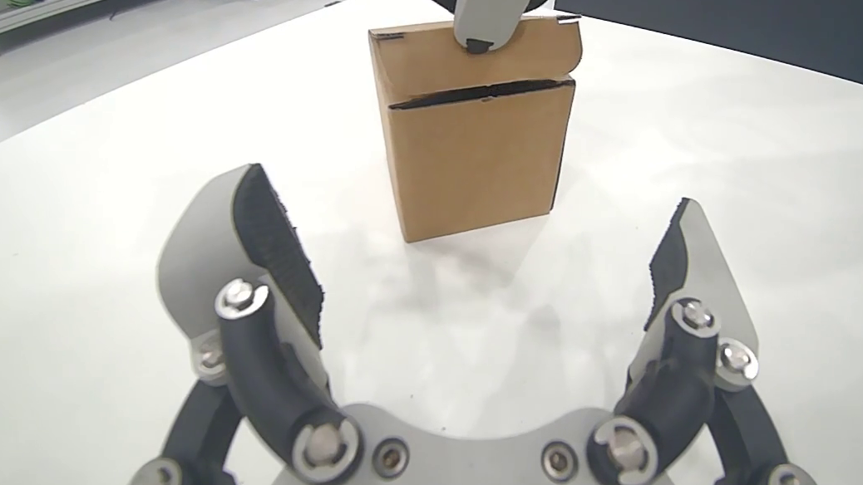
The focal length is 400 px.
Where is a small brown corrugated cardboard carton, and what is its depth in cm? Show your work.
Position in the image: (475, 130)
Endpoints: (384, 137), (570, 108)
Apparent size = sqrt((570 - 384)^2 + (137 - 108)^2) = 188 px
Actual size ≈ 8.5 cm
Depth = focal length * actual size / apparent size = 400 * 8.5 / 188 = 18.1 cm
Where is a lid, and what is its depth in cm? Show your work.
Position in the image: (419, 60)
Endpoints: (376, 67), (580, 42)
Apparent size = sqrt((580 - 376)^2 + (67 - 42)^2) = 206 px
Actual size ≈ 8.2 cm
Depth = focal length * actual size / apparent size = 400 * 8.2 / 206 = 15.9 cm
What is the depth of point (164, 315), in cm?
17.3
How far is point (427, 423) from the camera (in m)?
0.143
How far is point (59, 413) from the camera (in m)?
0.139
